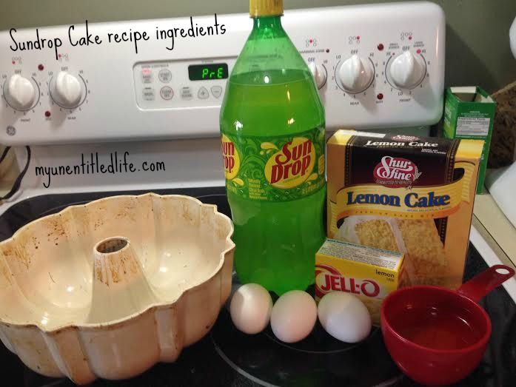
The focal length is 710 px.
**Before I do anything, I need to know how wide the measuring cup handle is.**
0.020 m

**Looking at this picture, how long is the digital oven display?**
0.049 m

**Verify: width of the lemon cake mix box located at (406, 200) > 0.19 m? Return a boolean.**
false

**What's the end-to-end length of the sun drop label?**
0.102 m

**In the real world, how wide is the white egg located at (293, 316)?**
0.043 m

